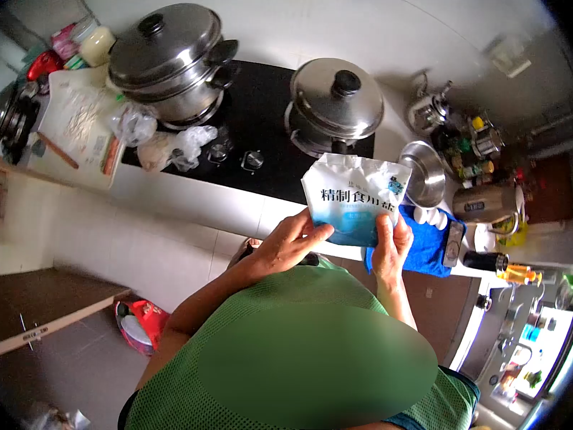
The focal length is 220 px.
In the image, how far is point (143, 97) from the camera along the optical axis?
360mm

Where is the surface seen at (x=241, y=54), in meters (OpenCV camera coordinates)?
(-0.141, -0.532, 0.578)

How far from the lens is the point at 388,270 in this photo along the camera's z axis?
273 millimetres

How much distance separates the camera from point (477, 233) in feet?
1.948

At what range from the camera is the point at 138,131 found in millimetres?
445

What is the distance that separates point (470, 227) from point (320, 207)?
718 mm

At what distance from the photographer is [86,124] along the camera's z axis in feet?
1.602

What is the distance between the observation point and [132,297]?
1091 mm

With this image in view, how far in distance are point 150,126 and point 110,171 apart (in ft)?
0.663

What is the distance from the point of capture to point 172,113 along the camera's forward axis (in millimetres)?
457

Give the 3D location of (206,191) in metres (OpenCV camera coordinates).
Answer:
(-0.206, -0.060, 0.544)

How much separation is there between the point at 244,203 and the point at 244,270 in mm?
273

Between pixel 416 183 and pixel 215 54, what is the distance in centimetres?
63.7

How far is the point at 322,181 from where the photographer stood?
0.820 feet

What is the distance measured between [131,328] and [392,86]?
5.390 ft

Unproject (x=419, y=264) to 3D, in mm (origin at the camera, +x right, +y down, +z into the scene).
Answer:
(420, 158, 596)

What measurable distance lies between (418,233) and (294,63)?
0.654 meters

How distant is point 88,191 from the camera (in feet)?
1.709
